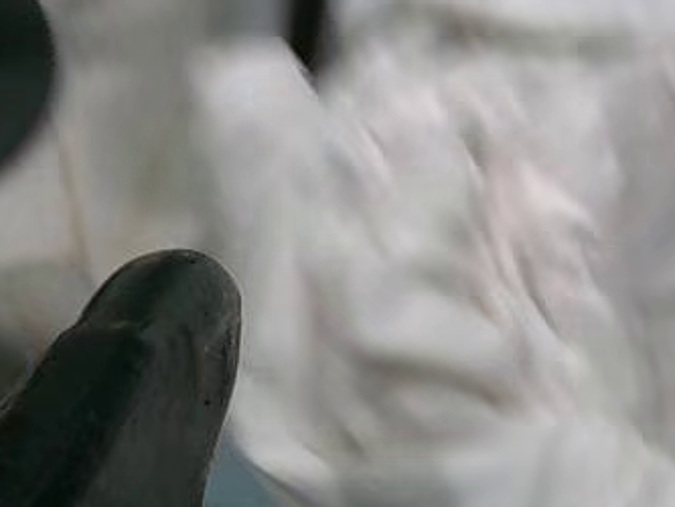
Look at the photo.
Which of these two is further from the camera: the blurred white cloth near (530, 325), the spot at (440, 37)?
the spot at (440, 37)
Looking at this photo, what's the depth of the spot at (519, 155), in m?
0.222 m
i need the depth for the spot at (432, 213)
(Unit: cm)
18.7 cm
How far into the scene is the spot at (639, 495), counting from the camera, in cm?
17.2 cm
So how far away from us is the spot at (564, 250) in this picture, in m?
0.209 m
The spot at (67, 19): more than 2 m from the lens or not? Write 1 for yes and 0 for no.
0
